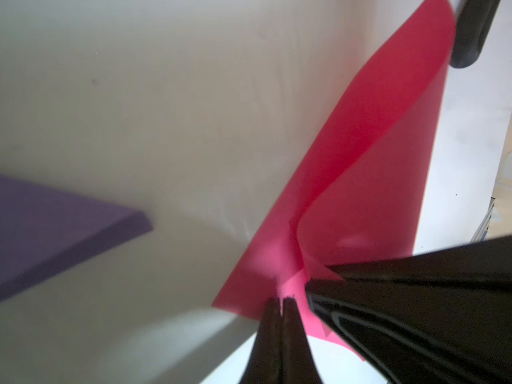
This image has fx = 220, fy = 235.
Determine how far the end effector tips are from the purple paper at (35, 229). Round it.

8 cm

